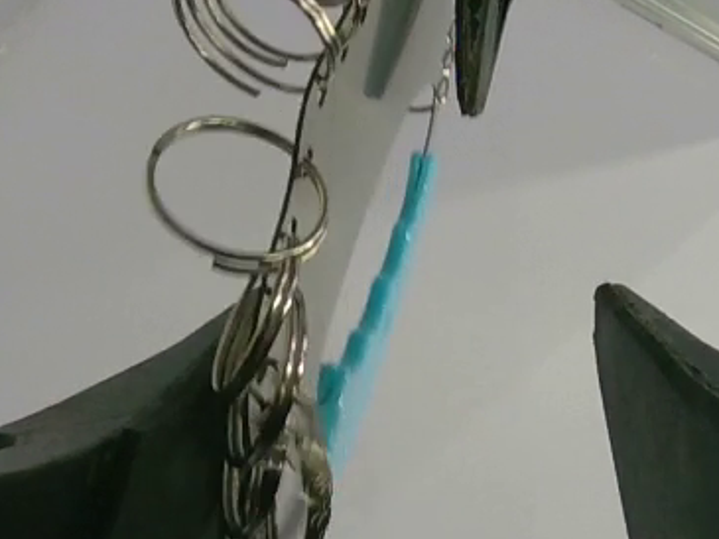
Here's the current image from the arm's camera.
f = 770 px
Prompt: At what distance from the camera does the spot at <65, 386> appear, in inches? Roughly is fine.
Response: 27 in

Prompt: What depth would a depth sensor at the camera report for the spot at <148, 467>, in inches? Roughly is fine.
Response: 3 in

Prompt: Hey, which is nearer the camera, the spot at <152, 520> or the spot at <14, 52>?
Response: The spot at <152, 520>

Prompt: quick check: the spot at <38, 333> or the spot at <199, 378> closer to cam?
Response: The spot at <199, 378>

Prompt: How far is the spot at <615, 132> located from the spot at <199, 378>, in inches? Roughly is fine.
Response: 32 in

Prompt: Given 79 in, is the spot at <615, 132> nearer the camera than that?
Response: Yes

